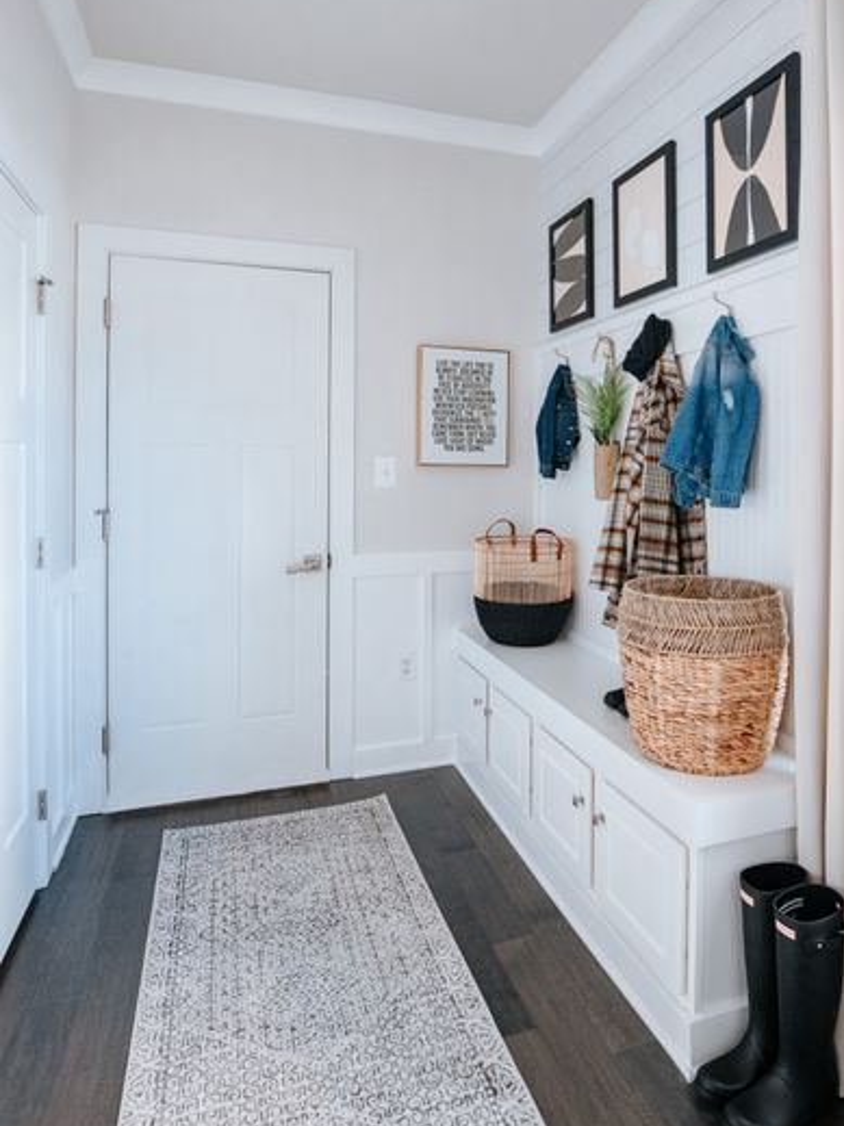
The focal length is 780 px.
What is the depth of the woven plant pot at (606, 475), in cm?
268.8
